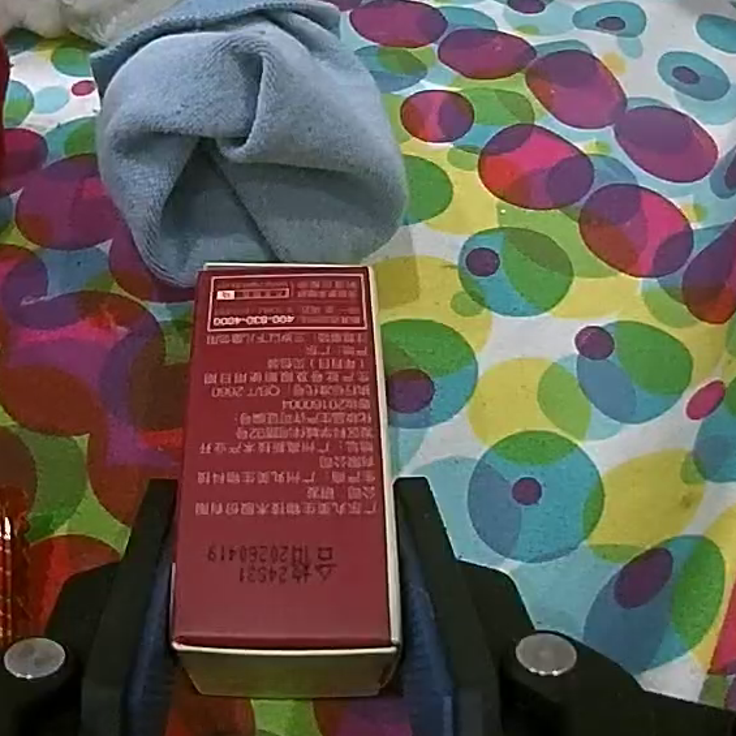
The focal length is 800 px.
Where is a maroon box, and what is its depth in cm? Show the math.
Position in the image: (283, 554)
Endpoints: (181, 480), (388, 480)
Size in the image = 388 - 181 = 207 px
True size ≈ 2.7 cm
Distance = focal length × true size / size in the image = 800 × 2.7 / 207 = 10.4 cm
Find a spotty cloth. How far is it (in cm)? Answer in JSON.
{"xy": [710, 378], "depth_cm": 13.5}
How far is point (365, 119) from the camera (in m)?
0.134
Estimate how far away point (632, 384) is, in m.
0.144
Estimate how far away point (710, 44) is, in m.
0.219
